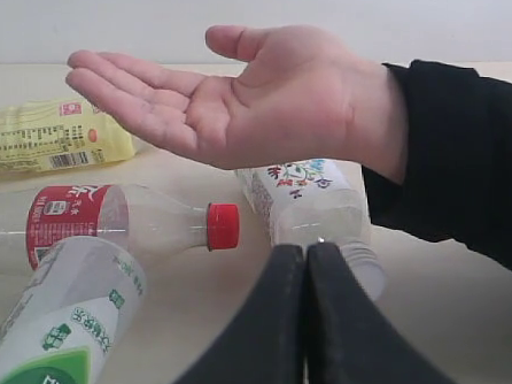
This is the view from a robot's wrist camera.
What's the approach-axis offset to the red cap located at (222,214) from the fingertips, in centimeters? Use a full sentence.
In the pointing direction, the distance still to close between the jaws and the red cap located at (222,214) is 21.8 centimeters.
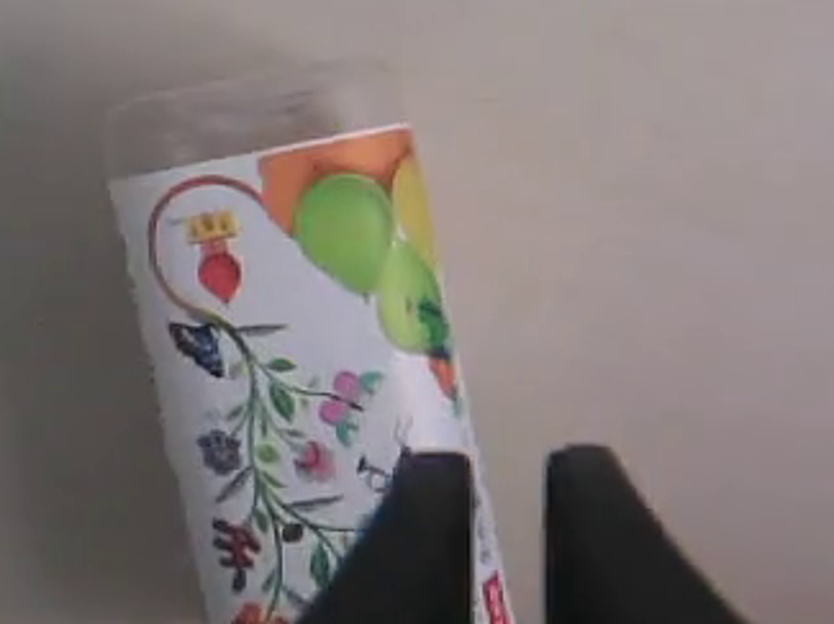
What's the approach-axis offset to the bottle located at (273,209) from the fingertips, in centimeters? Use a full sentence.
In the pointing direction, the distance still to close between the jaws and the bottle located at (273,209) is 12.7 centimeters.
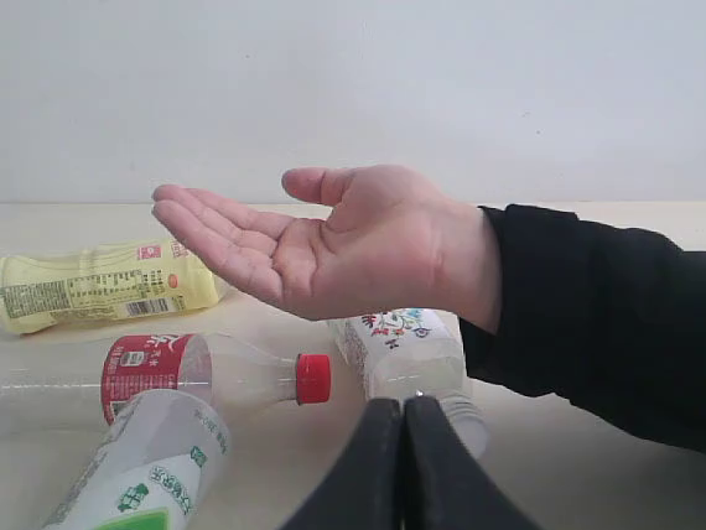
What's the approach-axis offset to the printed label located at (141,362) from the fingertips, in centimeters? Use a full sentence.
In the pointing direction, the distance still to close between the jaws and the printed label located at (141,362) is 21.1 centimeters.
